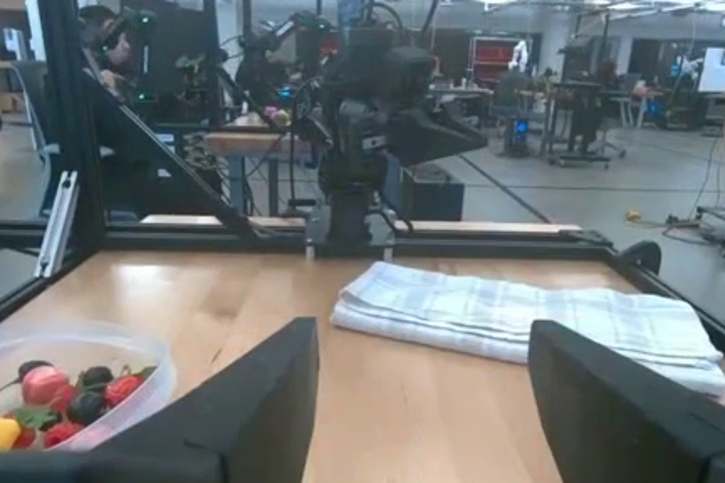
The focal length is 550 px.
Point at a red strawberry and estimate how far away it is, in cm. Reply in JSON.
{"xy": [121, 388], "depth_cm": 35.8}
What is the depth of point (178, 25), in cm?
224.8
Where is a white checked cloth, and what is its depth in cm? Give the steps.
Location: (467, 314)
Edges: (343, 289), (717, 351)
Apparent size = sqrt((717 - 343)^2 + (351 - 289)^2) = 379 px
Physical size: about 35.2 cm
Distance from the camera = focal length * physical size / apparent size = 550 * 35.2 / 379 = 51.1 cm
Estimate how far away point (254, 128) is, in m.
2.02
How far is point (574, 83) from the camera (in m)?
4.51
